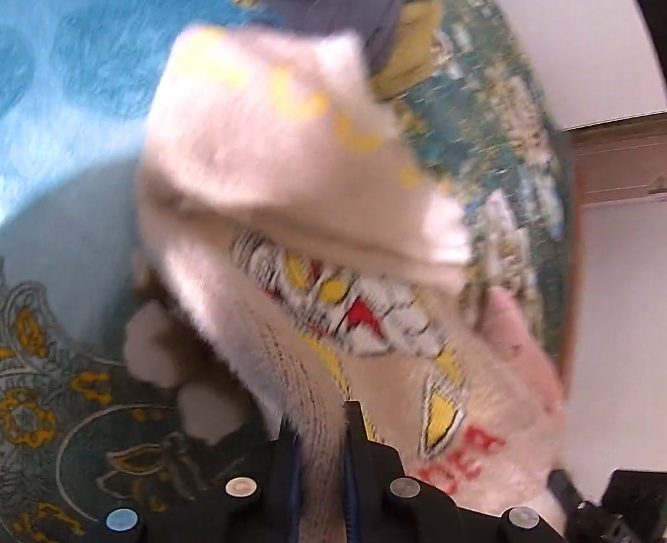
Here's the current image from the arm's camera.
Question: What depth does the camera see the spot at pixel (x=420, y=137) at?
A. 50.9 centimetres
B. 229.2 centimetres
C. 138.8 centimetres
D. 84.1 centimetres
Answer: A

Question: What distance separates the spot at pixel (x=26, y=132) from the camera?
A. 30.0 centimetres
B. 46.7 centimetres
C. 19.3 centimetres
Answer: C

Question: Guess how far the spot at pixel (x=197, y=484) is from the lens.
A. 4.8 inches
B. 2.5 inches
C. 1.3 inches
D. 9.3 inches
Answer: D

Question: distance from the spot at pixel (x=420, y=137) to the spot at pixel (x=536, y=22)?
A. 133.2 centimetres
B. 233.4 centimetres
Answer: A

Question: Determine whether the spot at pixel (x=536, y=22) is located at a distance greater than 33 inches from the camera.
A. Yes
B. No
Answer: A

